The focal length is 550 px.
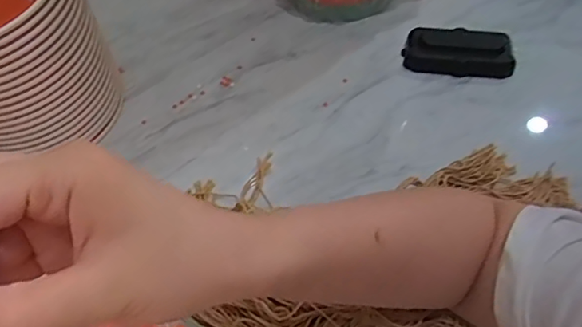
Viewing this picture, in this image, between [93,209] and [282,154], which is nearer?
[93,209]

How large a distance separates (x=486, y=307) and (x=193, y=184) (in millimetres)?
271

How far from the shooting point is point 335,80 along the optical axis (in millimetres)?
571

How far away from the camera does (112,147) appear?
53.5 cm

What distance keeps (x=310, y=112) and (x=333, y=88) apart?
0.037 metres

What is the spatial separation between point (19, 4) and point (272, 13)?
290 mm

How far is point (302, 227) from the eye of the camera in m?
0.277

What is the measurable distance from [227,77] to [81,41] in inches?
6.03

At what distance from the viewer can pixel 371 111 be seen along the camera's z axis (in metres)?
0.557

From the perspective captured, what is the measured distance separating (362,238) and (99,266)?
0.147 m

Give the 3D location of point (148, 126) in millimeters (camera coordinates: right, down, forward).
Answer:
(-143, -37, 556)

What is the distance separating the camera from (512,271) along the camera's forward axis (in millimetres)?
334

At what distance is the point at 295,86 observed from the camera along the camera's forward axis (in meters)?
0.569

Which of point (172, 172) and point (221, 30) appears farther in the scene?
point (221, 30)

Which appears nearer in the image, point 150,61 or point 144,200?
point 144,200

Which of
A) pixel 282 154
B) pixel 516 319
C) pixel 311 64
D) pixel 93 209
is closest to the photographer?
pixel 93 209

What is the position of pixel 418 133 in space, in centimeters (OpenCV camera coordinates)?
(12.6, -3.0, 54.8)

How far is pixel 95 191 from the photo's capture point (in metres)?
0.204

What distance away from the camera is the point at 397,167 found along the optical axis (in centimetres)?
51.9

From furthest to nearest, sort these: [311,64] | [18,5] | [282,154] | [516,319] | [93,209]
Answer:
[311,64]
[282,154]
[18,5]
[516,319]
[93,209]

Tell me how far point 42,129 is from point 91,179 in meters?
0.320

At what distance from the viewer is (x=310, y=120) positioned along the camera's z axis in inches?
21.72

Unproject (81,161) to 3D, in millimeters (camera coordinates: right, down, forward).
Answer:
(-77, -1, 203)
